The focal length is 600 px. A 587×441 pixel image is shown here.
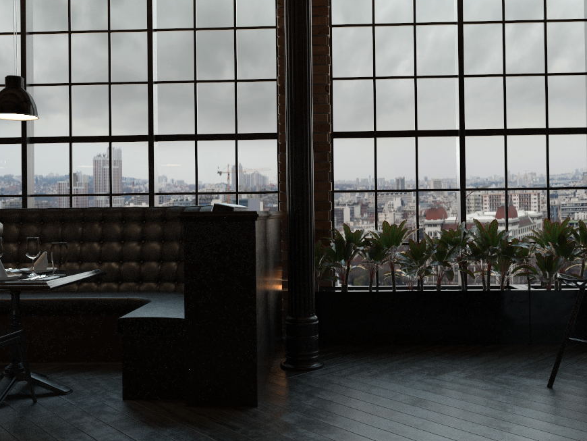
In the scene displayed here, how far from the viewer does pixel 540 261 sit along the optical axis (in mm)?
5132

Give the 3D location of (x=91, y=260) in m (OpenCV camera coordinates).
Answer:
(-1.73, 0.34, 5.18)

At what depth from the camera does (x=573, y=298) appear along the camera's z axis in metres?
5.00

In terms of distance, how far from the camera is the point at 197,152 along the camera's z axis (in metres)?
5.75

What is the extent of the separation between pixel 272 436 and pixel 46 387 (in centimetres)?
167

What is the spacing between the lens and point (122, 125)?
228 inches

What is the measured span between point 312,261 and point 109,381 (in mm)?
1638

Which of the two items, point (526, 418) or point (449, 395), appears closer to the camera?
point (526, 418)

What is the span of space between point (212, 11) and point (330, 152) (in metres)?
1.79

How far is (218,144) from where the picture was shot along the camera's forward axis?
5.75 meters

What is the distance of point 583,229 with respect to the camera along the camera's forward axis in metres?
5.12

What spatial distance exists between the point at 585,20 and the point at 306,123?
3.11 meters

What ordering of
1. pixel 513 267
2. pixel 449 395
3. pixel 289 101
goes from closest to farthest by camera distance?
pixel 449 395
pixel 289 101
pixel 513 267

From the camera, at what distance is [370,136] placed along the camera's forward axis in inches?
222

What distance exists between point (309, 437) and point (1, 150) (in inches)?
174

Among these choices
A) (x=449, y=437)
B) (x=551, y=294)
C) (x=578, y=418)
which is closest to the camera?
(x=449, y=437)

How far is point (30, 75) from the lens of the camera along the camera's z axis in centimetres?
583

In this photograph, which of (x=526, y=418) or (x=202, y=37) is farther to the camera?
(x=202, y=37)

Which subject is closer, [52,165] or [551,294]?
[551,294]

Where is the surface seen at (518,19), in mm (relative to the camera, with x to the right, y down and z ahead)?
(2127, -1901, 5566)

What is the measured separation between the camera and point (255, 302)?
3549 millimetres

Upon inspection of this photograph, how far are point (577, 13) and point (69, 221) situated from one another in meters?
5.03

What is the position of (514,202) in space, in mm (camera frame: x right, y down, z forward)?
(2083, -172, 5591)
